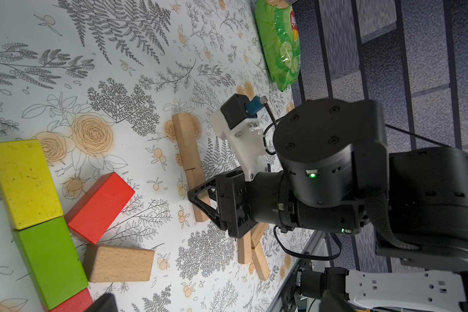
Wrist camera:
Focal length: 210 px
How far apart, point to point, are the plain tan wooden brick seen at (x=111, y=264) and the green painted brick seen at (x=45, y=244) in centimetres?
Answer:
5.4cm.
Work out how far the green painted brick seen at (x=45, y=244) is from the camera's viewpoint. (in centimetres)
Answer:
15.9cm.
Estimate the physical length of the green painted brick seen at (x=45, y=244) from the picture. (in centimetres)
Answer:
5.9cm.
